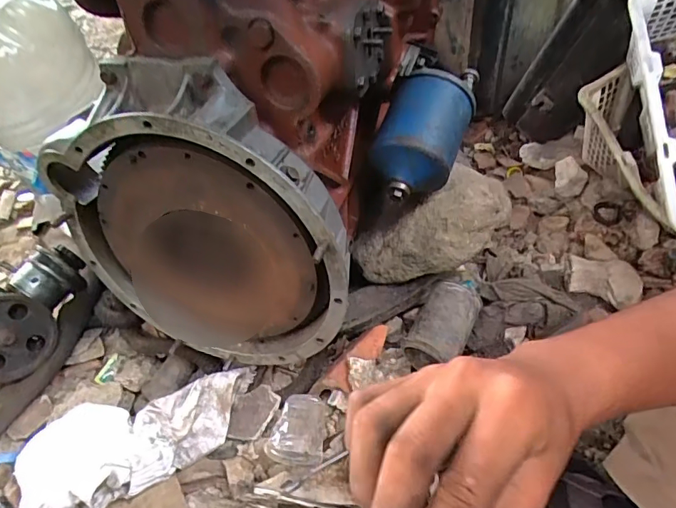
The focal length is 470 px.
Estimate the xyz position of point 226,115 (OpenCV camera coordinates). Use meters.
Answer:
(-0.103, -0.128, 0.433)

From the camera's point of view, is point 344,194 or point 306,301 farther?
point 344,194

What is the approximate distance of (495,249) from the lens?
31.53 inches

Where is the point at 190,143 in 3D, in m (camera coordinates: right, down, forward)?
(-0.140, -0.104, 0.444)

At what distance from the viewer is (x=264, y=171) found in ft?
1.41

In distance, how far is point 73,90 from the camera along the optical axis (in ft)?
2.44

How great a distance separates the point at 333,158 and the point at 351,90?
0.320 feet

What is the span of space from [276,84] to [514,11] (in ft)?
1.45

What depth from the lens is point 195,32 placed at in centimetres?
43.6

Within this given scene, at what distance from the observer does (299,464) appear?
2.001 ft

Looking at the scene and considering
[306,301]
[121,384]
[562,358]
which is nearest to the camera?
[562,358]

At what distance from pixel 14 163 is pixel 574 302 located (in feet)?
2.99

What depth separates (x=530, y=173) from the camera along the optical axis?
877mm

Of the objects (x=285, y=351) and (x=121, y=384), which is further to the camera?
(x=121, y=384)

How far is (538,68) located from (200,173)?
1.811 feet

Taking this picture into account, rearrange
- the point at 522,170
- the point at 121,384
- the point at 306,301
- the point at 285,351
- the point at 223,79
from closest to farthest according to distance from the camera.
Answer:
the point at 223,79, the point at 306,301, the point at 285,351, the point at 121,384, the point at 522,170

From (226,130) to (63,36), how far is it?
46.3 cm

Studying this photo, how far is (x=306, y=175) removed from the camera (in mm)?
466

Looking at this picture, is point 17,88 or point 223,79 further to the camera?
point 17,88

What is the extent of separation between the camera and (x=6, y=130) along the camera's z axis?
0.72 meters

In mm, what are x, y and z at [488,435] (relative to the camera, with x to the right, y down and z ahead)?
(59, 71, 183)

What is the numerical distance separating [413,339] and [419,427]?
1.436 ft

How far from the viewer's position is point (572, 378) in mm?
246
